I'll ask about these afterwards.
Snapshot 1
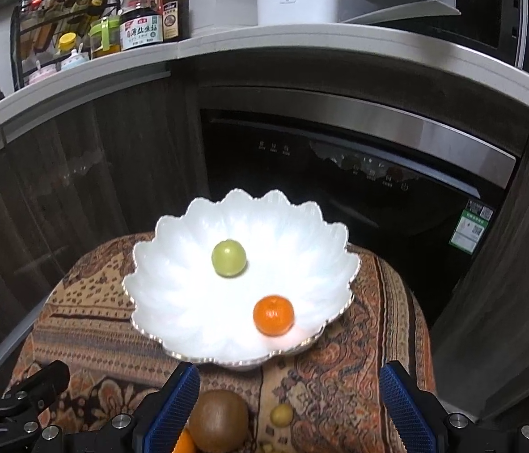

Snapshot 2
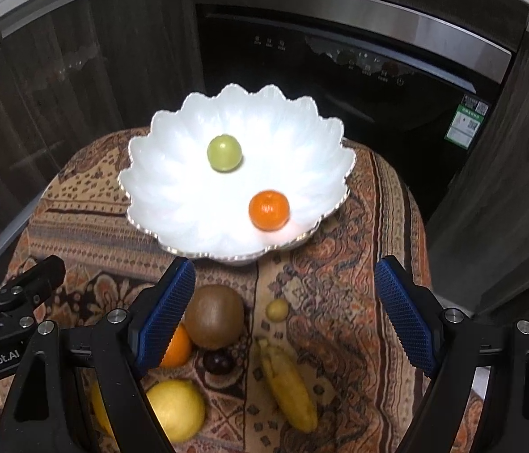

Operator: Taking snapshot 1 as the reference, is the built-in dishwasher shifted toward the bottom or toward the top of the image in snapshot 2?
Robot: Toward the top.
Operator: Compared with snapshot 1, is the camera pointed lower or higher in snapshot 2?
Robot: Lower.
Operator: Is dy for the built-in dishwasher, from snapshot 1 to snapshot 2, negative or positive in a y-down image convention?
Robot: Negative.
